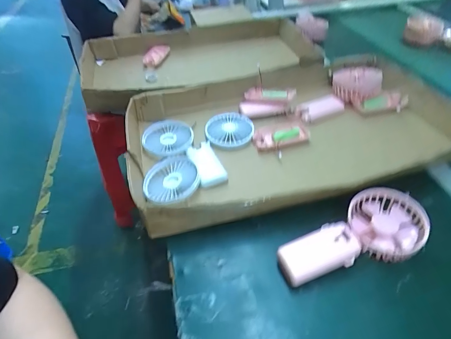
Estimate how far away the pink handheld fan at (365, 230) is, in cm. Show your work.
Edges: (276, 254), (429, 216)
Real span ≈ 19.6 cm
Span in the image = √((429 - 276)² + (254 - 216)²) = 158 px
Focal length ≈ 300 px
Distance from the camera = focal length × real span / span in the image = 300 × 19.6 / 158 = 37.2 cm
